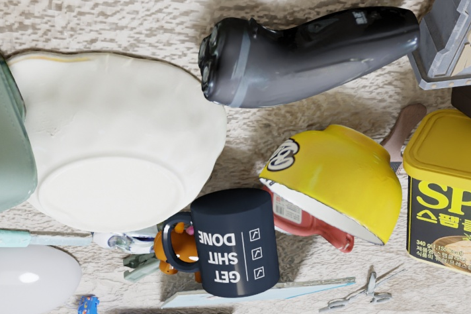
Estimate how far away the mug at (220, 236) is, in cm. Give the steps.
Opposite edges: (162, 242), (275, 242)
Real size across the line of sight: about 10.2 cm
Size in pixels = 275 - 162 = 113 px
Focal length: about 610 px
Distance = focal length * real size / size in pixels = 610 * 10.2 / 113 = 55.1 cm
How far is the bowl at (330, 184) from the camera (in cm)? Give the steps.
Opposite edges: (274, 150), (398, 218)
Real size across the line of sight: about 11.5 cm
Size in pixels = sqrt((398 - 274)^2 + (218 - 150)^2) = 141 px
Distance = focal length * real size / size in pixels = 610 * 11.5 / 141 = 49.8 cm
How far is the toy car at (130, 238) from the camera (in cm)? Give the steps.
Opposite edges: (91, 238), (161, 228)
Real size across the line of sight: about 7.2 cm
Size in pixels = sqrt((161 - 91)^2 + (238 - 228)^2) = 71 px
Distance = focal length * real size / size in pixels = 610 * 7.2 / 71 = 61.9 cm
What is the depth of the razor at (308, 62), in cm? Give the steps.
Opposite edges: (198, 65), (417, 47)
Real size across the line of sight: about 13.9 cm
Size in pixels = sqrt((417 - 198)^2 + (65 - 47)^2) = 220 px
Distance = focal length * real size / size in pixels = 610 * 13.9 / 220 = 38.5 cm
